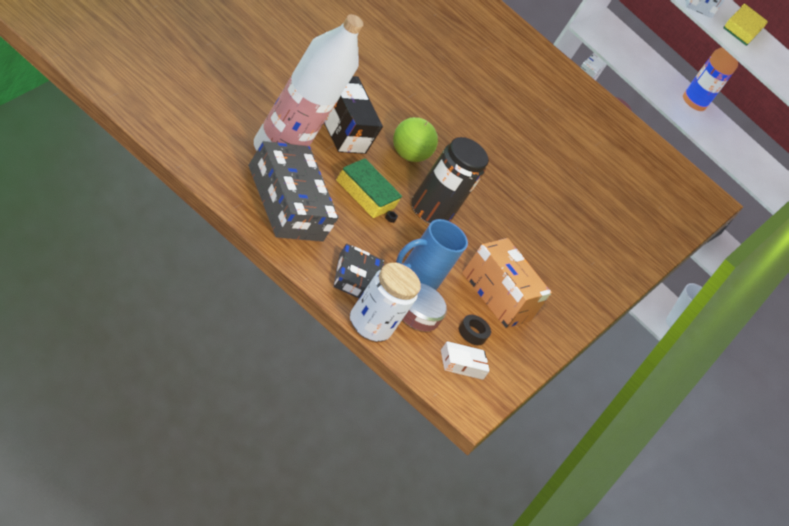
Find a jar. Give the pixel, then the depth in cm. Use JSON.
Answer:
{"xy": [450, 180], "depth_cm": 425.7}

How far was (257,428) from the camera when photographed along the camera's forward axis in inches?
198.15

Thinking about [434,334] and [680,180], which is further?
[680,180]

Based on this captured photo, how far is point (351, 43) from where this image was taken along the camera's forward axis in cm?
409.6

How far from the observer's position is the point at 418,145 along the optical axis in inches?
172.39

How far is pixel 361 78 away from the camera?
4.534 metres

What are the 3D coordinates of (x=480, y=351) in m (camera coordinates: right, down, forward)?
(0.143, 0.147, 4.117)

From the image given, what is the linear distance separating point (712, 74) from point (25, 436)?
6.136 feet

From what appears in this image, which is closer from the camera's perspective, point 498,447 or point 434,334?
point 434,334

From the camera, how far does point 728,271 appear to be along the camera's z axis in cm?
360.6

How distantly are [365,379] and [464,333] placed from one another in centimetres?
115.8

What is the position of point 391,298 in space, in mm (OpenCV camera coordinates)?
(-5, 58, 3978)

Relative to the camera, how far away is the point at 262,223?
412.0 centimetres

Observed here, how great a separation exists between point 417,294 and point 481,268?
0.255 meters

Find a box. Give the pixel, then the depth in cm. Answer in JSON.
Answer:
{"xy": [356, 270], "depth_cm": 410.4}

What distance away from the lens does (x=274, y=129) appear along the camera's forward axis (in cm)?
420.5

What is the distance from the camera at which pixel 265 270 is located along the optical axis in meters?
4.077

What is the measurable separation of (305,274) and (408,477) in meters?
1.156

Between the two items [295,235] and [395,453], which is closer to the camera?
[295,235]
